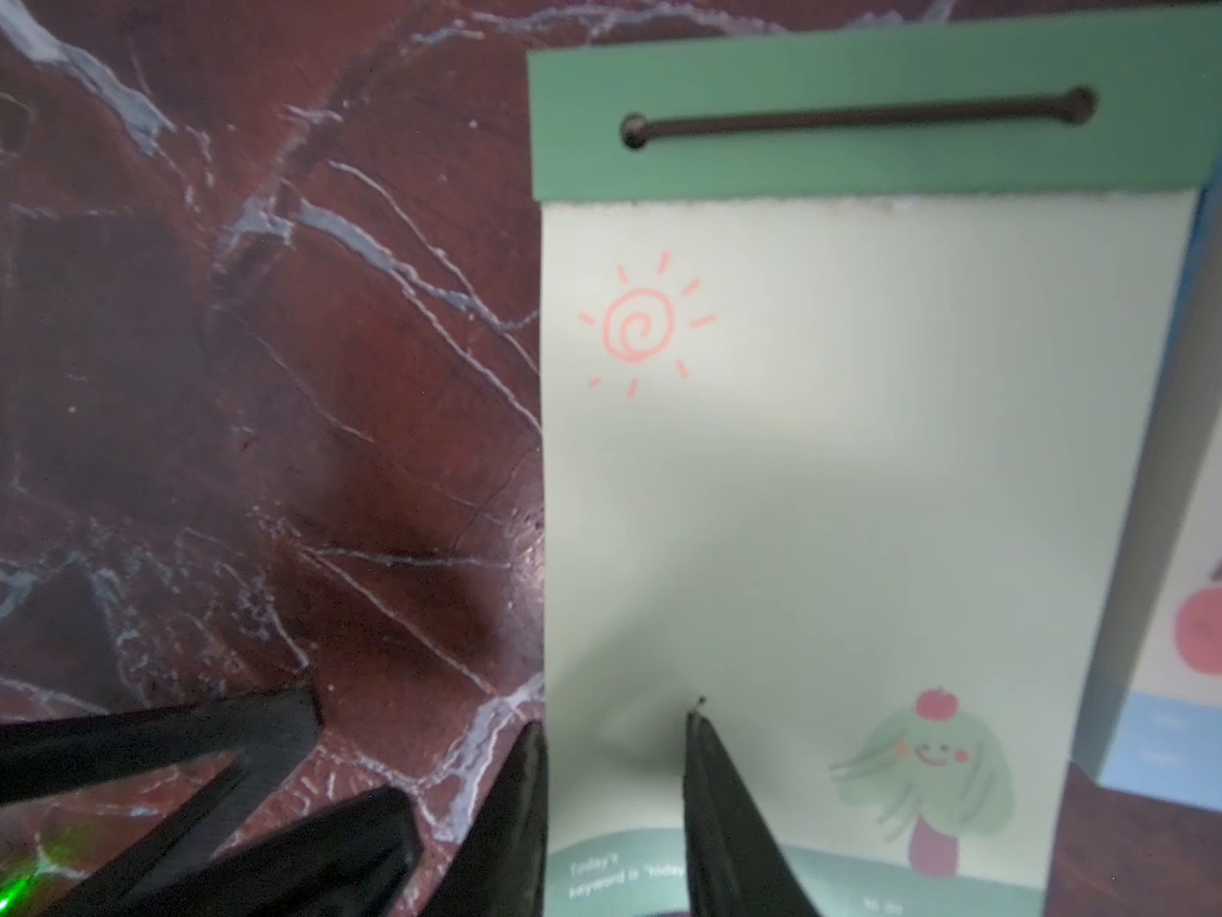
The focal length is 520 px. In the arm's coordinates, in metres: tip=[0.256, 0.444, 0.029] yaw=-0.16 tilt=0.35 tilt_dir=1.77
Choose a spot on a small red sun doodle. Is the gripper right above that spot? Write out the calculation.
Small red sun doodle: pixel (638, 322)
Going straight down, the gripper lands at: (619, 728)
Offset right in the image ≈ 0.003 m
Offset up in the image ≈ 0.071 m
Image right, in the arm's axes = (cos(yaw), sin(yaw)) = (cos(-0.16), sin(-0.16)) = (0.987, -0.159)
Image up, in the arm's axes = (-sin(yaw), cos(yaw)) = (0.159, 0.987)
Move = offset right × image right + offset up × image up = 0.003 × (0.987, -0.159) + 0.071 × (0.159, 0.987) = (0.014, 0.070) m
Goal = tip + move = (0.256, 0.444) + (0.014, 0.070) = (0.270, 0.514) m
Length of the move = √(0.014² + 0.070²) = 0.071 m
Lined up (within 0.02 m)? 0.071 ≥ 0.02, so no
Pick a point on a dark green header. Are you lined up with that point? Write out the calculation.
Dark green header: pixel (1162, 62)
Going straight down, the gripper lands at: (619, 728)
Offset right in the image ≈ 0.071 m
Offset up in the image ≈ 0.100 m
Image right, in the arm's axes = (cos(yaw), sin(yaw)) = (cos(-0.16), sin(-0.16)) = (0.987, -0.159)
Image up, in the arm's axes = (-sin(yaw), cos(yaw)) = (0.159, 0.987)
Move = offset right × image right + offset up × image up = 0.071 × (0.987, -0.159) + 0.100 × (0.159, 0.987) = (0.086, 0.087) m
Goal = tip + move = (0.256, 0.444) + (0.086, 0.087) = (0.342, 0.531) m
Length of the move = √(0.086² + 0.087²) = 0.122 m
Lined up (within 0.02 m)? 0.122 ≥ 0.02, so no
